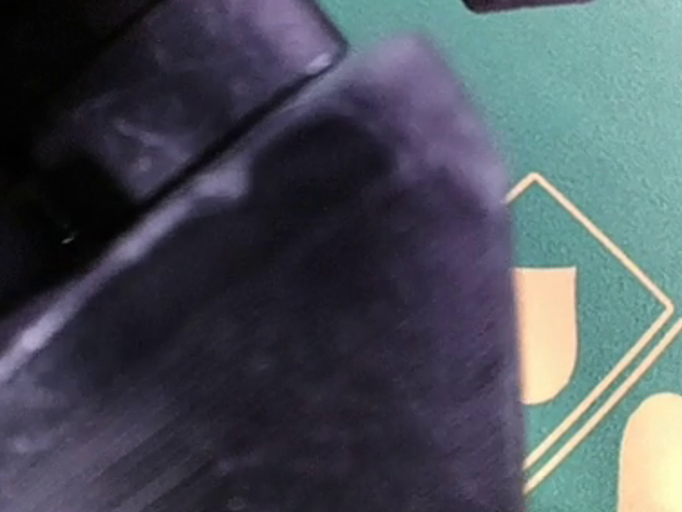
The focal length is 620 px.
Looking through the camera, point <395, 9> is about 0.149 meters away.
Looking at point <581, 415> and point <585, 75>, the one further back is point <585, 75>.
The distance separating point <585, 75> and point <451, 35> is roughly 0.034 meters.
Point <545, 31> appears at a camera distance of 0.141 meters.
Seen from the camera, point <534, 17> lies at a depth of 0.143 meters.
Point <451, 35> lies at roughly 0.144 meters from the camera.
